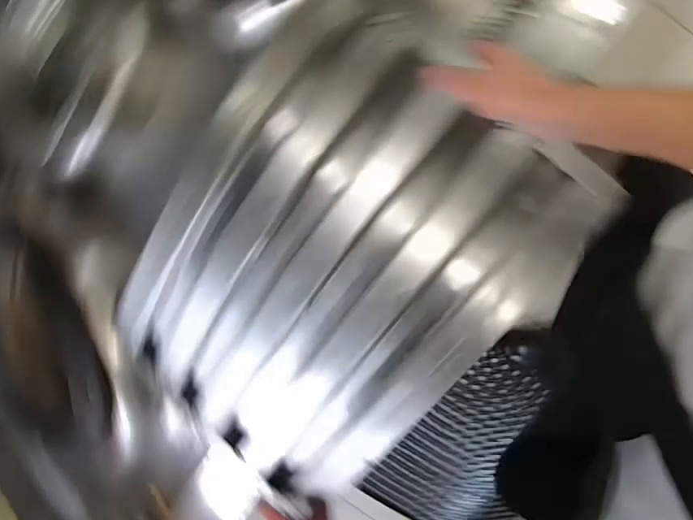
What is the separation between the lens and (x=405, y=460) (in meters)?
1.511

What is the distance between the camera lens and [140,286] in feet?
2.214

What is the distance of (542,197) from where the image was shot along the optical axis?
0.472 meters

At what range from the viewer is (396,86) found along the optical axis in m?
0.484

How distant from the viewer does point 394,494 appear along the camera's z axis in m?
1.565

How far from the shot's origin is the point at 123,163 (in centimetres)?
75.4

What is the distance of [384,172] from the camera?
50.1 centimetres

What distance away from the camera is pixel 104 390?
2.466ft

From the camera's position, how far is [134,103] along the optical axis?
0.689m
